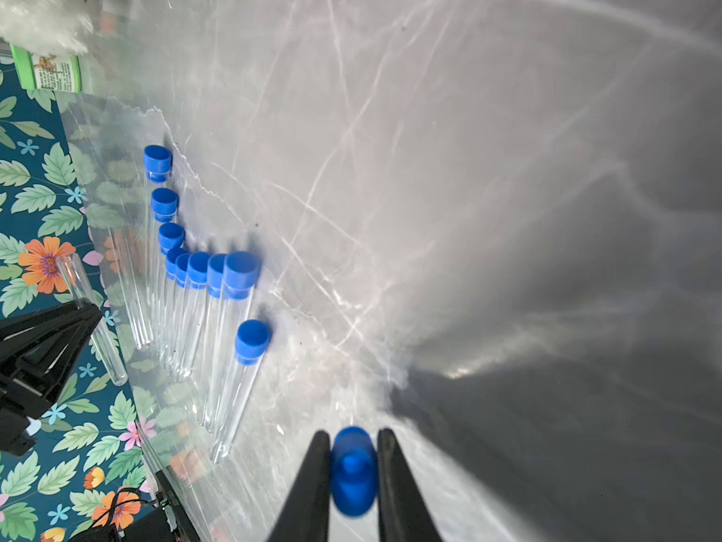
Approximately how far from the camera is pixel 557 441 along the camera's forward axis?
7.1 cm

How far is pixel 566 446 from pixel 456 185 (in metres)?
0.058

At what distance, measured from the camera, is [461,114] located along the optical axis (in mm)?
71

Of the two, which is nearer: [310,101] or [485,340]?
[485,340]

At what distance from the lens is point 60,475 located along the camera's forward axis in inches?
24.11

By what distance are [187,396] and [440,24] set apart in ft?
1.122

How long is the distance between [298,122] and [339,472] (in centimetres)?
10.2

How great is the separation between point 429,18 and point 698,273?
0.224 feet

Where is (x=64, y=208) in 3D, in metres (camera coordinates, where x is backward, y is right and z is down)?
(-0.606, -0.599, -0.118)

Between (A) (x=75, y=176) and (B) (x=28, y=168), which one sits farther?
(A) (x=75, y=176)

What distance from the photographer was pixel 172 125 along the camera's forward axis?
0.191 metres

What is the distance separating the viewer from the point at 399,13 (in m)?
0.076

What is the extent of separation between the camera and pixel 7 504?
0.565 meters

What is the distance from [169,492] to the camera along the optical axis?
485 mm

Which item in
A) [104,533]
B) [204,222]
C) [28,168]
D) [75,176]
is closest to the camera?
[204,222]

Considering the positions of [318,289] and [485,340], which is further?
[318,289]

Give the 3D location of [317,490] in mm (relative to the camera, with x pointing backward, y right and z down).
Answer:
(-70, -10, 45)

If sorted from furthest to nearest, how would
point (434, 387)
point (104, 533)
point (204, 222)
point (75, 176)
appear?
point (75, 176)
point (104, 533)
point (204, 222)
point (434, 387)

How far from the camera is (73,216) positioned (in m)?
0.615

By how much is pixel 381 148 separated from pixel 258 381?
0.141 metres

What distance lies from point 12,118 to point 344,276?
0.833 m

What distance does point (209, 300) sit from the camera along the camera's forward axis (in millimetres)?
205

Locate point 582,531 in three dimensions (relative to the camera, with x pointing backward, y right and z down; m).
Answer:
(-0.072, 0.048, 0.053)
